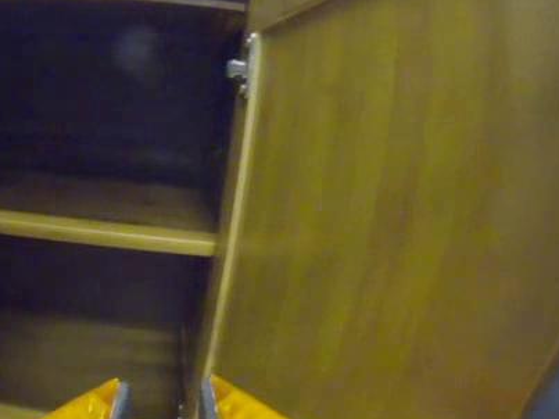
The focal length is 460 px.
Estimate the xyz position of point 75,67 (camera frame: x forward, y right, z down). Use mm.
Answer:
(614, -309, -258)

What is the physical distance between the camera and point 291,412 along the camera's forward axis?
225 millimetres

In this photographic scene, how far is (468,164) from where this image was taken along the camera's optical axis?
129 millimetres

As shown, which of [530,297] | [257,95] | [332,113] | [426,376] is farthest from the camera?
[257,95]

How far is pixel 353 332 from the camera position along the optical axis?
0.600 feet

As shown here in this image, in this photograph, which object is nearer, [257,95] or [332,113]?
[332,113]

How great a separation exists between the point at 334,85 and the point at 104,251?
652mm

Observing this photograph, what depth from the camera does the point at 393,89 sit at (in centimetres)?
16.4

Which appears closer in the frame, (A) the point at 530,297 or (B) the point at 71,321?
(A) the point at 530,297

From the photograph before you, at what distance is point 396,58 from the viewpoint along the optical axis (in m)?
0.161

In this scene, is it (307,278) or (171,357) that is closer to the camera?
(307,278)

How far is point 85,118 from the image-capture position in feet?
2.103

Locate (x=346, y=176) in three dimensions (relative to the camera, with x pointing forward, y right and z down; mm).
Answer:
(199, 30, -16)

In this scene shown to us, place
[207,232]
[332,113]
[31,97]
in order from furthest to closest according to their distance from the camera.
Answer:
1. [31,97]
2. [207,232]
3. [332,113]

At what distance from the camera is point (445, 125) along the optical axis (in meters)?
0.138

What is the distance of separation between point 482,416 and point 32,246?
0.780 metres

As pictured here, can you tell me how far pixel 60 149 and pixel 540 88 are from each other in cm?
68.7

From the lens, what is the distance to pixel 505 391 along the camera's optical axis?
0.337ft

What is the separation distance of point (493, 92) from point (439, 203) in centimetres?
4.4

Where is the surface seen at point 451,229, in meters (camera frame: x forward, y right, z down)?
(0.136, 0.056, 0.007)

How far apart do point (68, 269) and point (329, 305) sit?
66.9cm

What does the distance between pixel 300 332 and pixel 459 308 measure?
118 millimetres

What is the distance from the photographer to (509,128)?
113 millimetres
